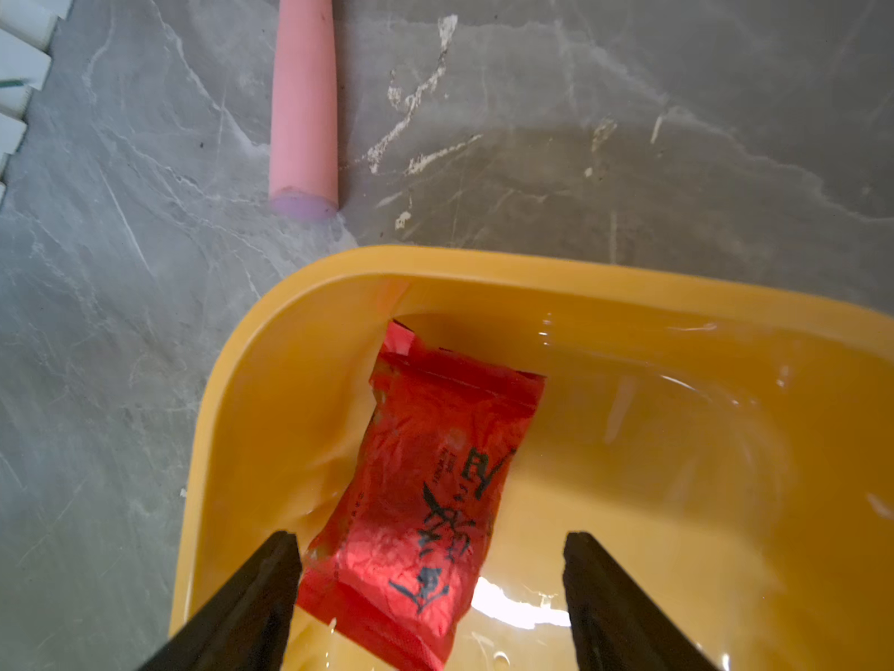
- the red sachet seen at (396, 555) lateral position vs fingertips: Left by 8 millimeters
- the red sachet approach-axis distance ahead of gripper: 13 millimeters
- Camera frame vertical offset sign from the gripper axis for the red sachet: Down
